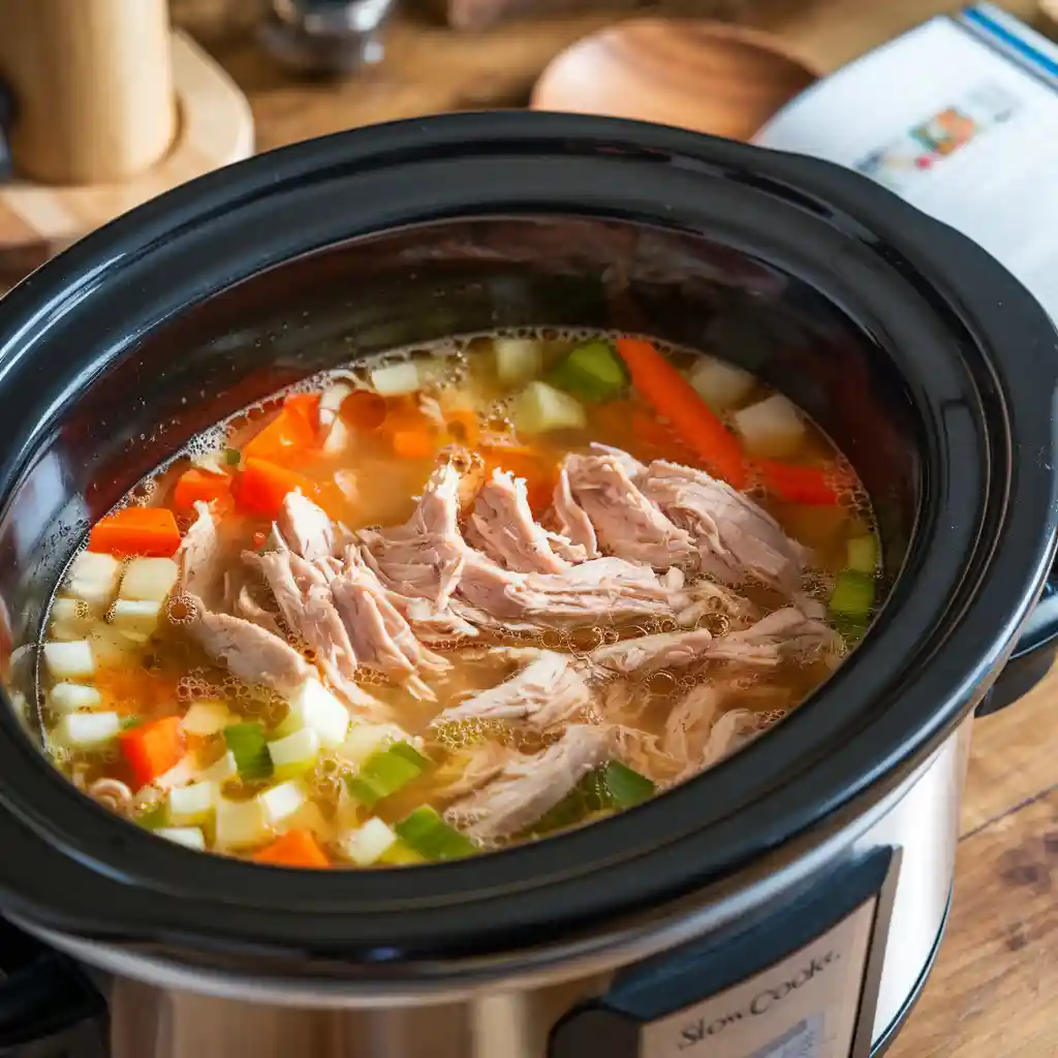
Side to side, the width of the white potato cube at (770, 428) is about 2.4 cm.
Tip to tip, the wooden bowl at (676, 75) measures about 11.8 cm.
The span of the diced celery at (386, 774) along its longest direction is 2.4 cm.
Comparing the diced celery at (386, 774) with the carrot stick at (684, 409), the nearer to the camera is the diced celery.
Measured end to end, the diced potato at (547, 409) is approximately 2.5 cm.
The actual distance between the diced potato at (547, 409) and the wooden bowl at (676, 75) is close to 27.4 cm.
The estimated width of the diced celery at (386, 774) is 1.3 cm.
